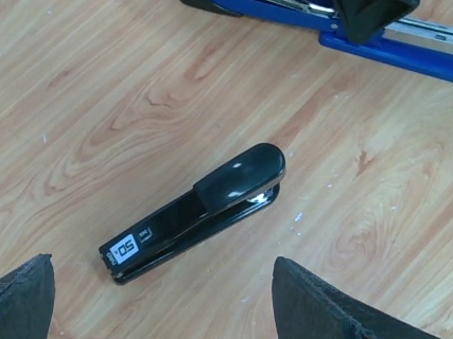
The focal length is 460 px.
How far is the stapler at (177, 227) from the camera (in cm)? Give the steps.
Real size ≈ 14.3 cm
Endpoints: (109, 271), (284, 160)
Size in pixels = √((284 − 109)² + (271 − 160)²) = 207 px
Distance = focal length × real size / size in pixels = 460 × 14.3 / 207 = 31.8 cm
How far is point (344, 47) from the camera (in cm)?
40.1
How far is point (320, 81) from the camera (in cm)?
40.0
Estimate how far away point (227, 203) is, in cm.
30.8
